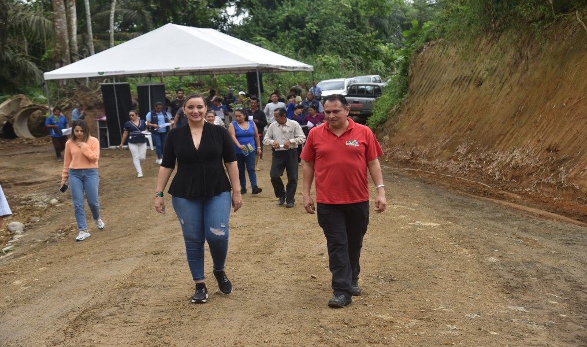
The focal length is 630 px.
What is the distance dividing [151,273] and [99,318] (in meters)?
1.54

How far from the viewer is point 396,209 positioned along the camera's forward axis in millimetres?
10781

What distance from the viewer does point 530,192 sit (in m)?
11.7

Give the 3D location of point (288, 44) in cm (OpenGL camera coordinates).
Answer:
(-35, 832, -4053)

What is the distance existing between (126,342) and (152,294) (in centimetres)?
133

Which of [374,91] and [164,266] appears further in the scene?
[374,91]

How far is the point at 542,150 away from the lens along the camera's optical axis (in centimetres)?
1210

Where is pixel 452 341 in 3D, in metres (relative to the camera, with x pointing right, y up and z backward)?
(1.20, -1.27, -4.75)

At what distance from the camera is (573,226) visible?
9.40 m

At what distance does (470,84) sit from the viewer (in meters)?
16.2

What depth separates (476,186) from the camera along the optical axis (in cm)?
1288

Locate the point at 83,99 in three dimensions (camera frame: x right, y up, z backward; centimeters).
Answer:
(-811, 287, -2430)

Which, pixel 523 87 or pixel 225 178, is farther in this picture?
pixel 523 87

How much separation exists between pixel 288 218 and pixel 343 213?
179 inches

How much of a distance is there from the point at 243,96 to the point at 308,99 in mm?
6546

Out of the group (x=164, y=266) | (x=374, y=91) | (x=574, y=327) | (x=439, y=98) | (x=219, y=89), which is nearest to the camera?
(x=574, y=327)

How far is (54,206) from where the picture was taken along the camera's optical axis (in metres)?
14.5

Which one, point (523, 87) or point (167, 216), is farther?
point (523, 87)

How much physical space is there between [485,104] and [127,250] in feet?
31.4

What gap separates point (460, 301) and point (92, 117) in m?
20.4

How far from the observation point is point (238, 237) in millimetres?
8844

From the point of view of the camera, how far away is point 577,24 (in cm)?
1279

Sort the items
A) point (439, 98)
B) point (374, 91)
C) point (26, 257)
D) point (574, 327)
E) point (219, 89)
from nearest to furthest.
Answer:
point (574, 327), point (26, 257), point (439, 98), point (374, 91), point (219, 89)
